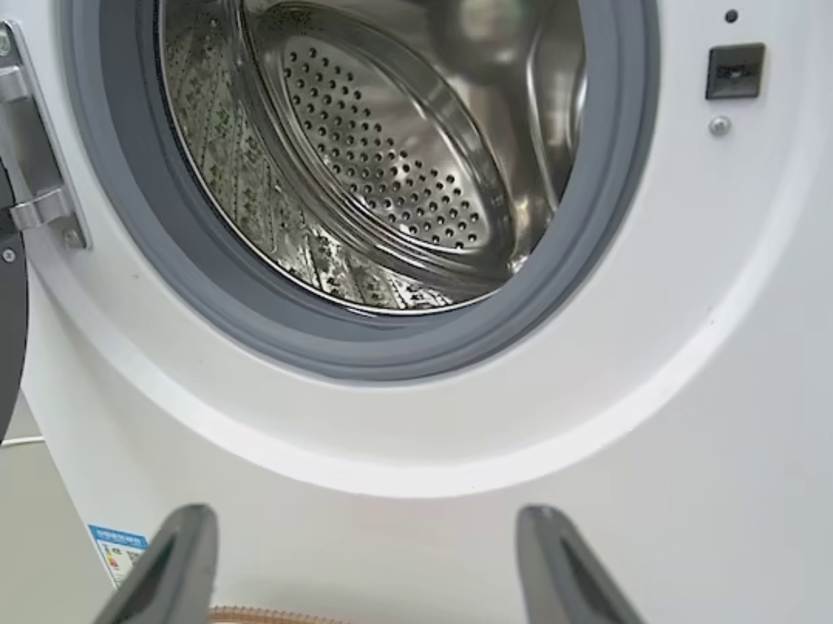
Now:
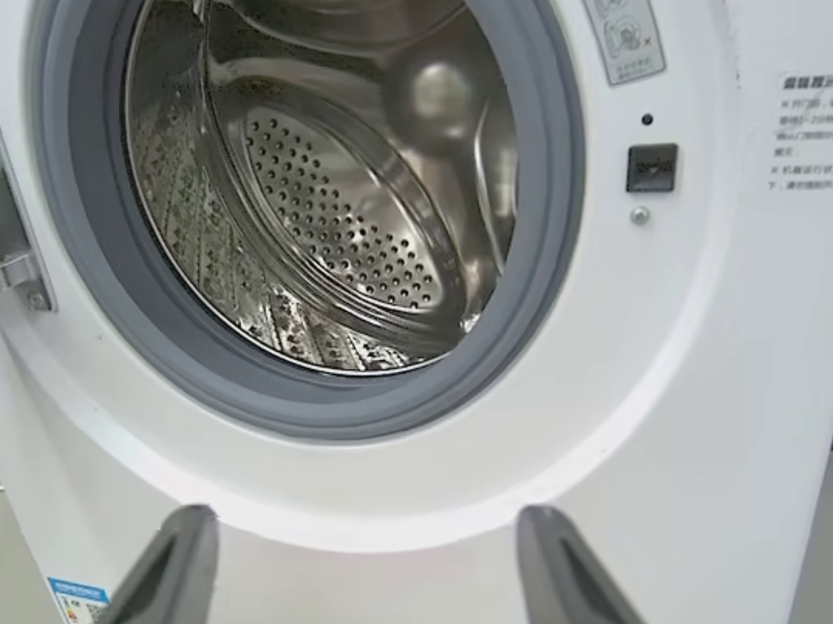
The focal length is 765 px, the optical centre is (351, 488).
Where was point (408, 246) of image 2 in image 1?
[454, 182]
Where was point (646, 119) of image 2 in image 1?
[730, 16]
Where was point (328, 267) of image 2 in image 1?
[369, 207]
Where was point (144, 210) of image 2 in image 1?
[180, 141]
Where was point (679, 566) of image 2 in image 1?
[747, 512]
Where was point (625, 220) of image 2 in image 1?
[702, 132]
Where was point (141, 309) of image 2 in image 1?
[179, 246]
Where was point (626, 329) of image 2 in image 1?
[698, 255]
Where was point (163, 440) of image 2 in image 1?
[202, 384]
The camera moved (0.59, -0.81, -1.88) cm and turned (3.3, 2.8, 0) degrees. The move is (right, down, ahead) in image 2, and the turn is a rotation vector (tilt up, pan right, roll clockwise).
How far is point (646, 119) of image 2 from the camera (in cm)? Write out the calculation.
In image 1: (730, 16)
Lens distortion: too large to triangulate
Depth by eye ≈ 35.4 cm
